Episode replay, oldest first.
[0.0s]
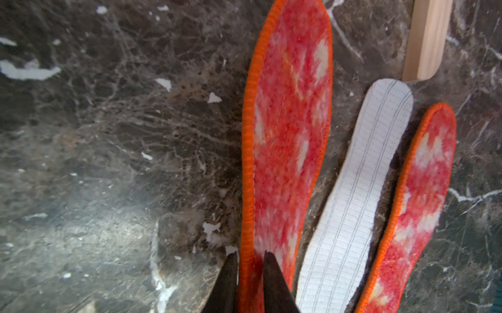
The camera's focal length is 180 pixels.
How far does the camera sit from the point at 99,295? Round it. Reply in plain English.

The range from the camera to the point at 99,295 is 10 centimetres.

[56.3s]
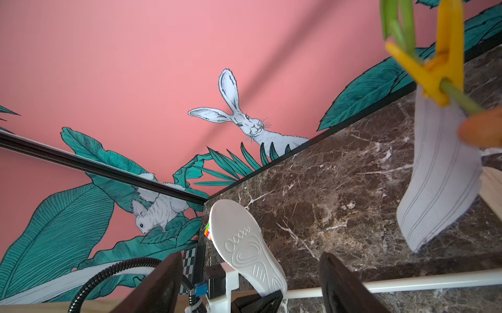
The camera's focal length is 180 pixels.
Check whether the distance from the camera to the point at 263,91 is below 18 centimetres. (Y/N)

N

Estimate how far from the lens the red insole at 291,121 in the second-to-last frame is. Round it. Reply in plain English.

From the look of it, the red insole at 291,121 in the second-to-last frame is 12 centimetres from the camera.

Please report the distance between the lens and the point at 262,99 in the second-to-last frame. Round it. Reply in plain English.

Looking through the camera, the point at 262,99 in the second-to-last frame is about 10 centimetres away.

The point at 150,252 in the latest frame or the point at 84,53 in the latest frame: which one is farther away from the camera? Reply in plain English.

Out of the point at 150,252 in the latest frame and the point at 84,53 in the latest frame, the one further from the camera is the point at 150,252 in the latest frame.

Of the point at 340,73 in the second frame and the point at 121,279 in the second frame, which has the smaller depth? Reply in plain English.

Of the point at 340,73 in the second frame and the point at 121,279 in the second frame, nearest the camera position is the point at 340,73 in the second frame.

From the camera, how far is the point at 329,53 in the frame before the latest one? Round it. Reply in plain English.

Seen from the camera, the point at 329,53 in the frame before the latest one lies at a depth of 12 centimetres.

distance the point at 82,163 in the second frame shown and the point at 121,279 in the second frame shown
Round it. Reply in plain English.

Taking depth into account, the point at 82,163 in the second frame shown and the point at 121,279 in the second frame shown are 41 centimetres apart.

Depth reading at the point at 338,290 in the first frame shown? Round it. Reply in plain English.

Along the camera's viewing axis, the point at 338,290 in the first frame shown is 16 centimetres out.

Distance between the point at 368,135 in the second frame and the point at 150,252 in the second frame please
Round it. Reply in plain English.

distance from the point at 368,135 in the second frame to the point at 150,252 in the second frame is roughly 81 centimetres

